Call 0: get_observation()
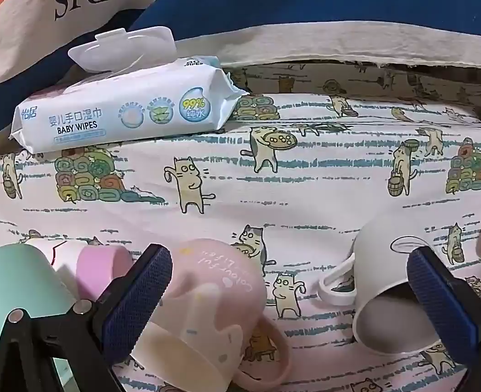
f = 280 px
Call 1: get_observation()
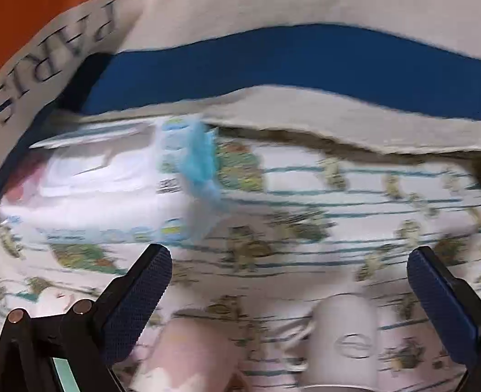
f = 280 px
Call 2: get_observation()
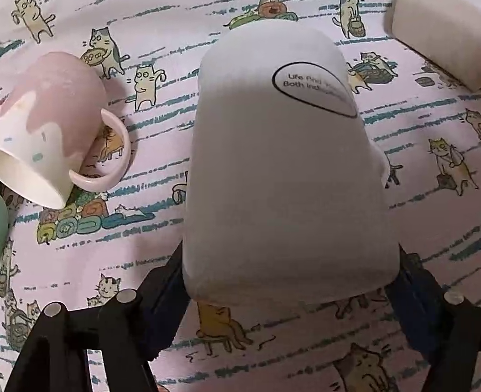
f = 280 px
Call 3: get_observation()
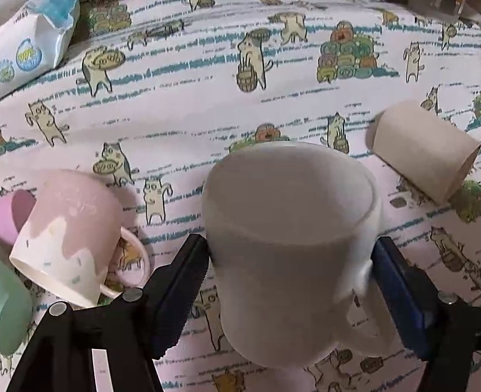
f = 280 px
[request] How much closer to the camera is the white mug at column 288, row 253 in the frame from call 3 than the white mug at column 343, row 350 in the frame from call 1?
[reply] 0.141 meters.
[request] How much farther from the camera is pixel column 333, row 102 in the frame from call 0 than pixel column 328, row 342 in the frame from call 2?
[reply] 0.189 meters.
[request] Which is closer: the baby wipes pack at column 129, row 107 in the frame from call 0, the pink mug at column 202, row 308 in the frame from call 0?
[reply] The pink mug.
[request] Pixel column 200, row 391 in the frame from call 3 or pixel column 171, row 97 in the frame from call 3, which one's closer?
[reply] Pixel column 200, row 391 in the frame from call 3.
